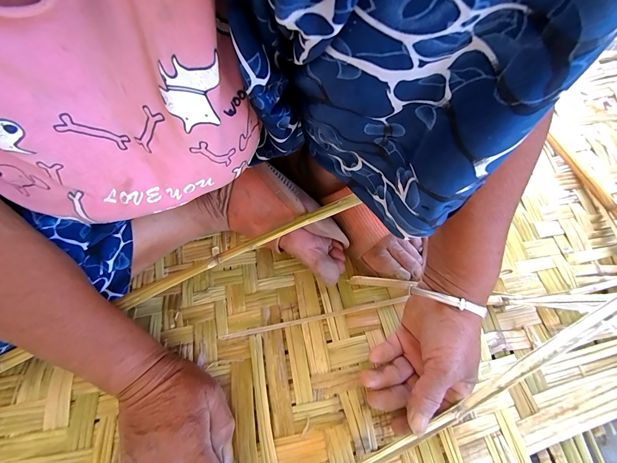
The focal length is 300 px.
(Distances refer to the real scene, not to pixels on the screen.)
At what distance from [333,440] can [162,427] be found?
0.489ft

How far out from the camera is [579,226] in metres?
0.379

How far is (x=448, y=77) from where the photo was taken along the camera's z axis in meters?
0.110

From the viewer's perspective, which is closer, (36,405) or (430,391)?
(430,391)

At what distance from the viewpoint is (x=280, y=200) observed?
0.322 meters

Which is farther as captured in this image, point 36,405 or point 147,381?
point 36,405

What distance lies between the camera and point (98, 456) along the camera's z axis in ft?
0.909

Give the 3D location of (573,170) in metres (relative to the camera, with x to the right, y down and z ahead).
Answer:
(0.357, -0.082, 0.399)

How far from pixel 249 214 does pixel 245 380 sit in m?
0.172

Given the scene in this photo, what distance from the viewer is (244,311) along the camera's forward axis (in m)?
0.337

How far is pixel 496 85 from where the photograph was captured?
99mm

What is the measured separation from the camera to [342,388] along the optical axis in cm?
29.4

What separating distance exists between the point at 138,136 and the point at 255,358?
0.235 meters

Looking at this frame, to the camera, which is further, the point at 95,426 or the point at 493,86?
the point at 95,426

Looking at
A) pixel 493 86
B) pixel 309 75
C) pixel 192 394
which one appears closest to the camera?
pixel 493 86

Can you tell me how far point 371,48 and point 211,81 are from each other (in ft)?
0.260

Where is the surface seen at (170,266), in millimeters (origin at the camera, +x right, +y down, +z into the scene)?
(-173, 44, 371)

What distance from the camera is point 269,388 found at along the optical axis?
29.5 centimetres

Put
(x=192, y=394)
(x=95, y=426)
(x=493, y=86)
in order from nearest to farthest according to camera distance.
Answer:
(x=493, y=86)
(x=192, y=394)
(x=95, y=426)

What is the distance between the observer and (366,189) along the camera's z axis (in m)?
0.213

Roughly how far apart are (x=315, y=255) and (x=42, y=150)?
0.732 ft

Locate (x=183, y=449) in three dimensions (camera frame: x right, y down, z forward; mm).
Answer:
(-99, 174, 236)

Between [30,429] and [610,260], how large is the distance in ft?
2.173
